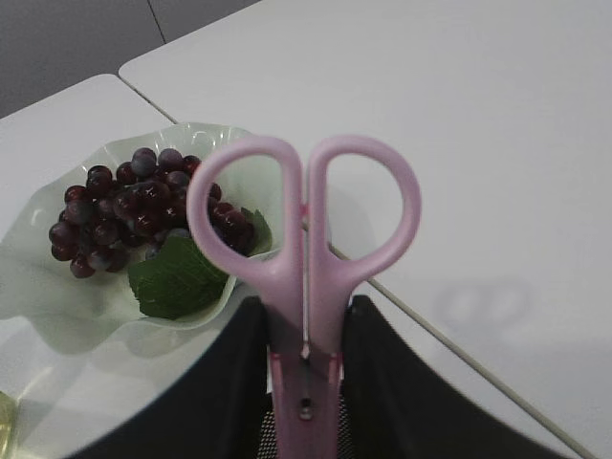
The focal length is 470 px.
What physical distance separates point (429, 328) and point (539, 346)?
6.1 cm

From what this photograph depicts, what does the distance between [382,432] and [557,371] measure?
228 millimetres

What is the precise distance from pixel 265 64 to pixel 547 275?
1.400 feet

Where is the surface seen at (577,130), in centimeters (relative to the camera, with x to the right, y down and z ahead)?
(22.8, -6.8, 40.0)

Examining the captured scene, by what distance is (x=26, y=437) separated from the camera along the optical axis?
0.29 m

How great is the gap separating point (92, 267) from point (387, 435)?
0.33m

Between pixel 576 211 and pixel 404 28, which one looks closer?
pixel 576 211

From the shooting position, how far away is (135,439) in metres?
0.06

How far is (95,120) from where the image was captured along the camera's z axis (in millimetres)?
572

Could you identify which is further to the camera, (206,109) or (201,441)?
(206,109)

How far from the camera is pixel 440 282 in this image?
1.036 feet

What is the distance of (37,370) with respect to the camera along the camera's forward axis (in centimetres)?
32.4

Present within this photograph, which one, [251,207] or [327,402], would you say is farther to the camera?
[251,207]

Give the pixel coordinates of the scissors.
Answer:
(307, 239)

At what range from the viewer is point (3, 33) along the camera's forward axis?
859mm

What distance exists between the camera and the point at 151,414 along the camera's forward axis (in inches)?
2.78

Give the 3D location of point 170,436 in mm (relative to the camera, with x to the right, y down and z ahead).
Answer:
(-19, 31, 64)

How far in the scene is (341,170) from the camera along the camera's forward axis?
42.0cm
